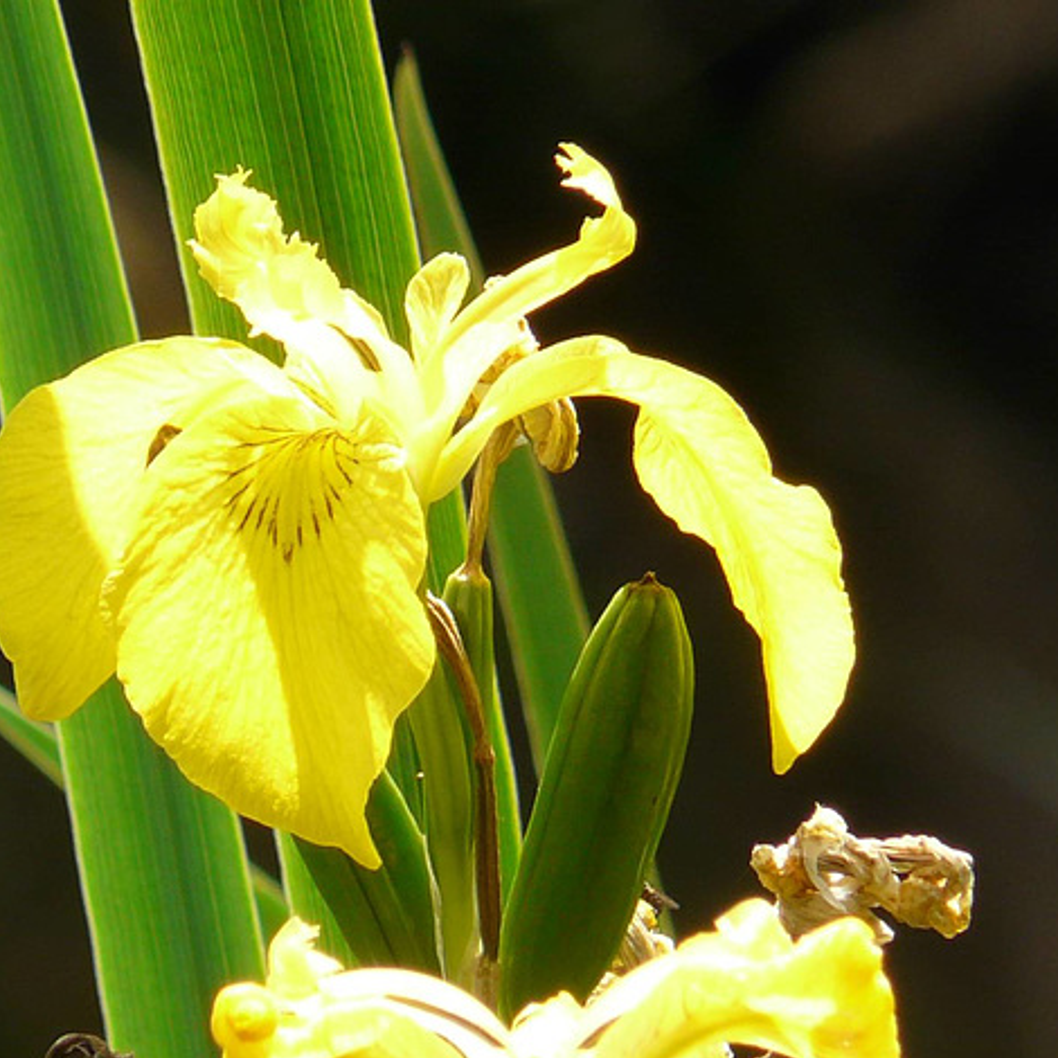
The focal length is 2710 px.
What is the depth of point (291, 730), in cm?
26.2
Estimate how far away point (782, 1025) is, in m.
0.243
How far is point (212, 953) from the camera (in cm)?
36.7
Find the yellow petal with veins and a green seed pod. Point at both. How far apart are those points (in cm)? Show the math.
Yellow petal with veins: at (278, 613), depth ~ 26.8 cm
Green seed pod: at (599, 798), depth ~ 27.8 cm
Difference across the image ~ 3.7 cm
Depth difference = 27.8 - 26.8 = 1.0 cm
Total distance = sqrt(difference across the image**2 + depth difference**2) = sqrt(3.7**2 + 1.0**2) = 3.8 cm
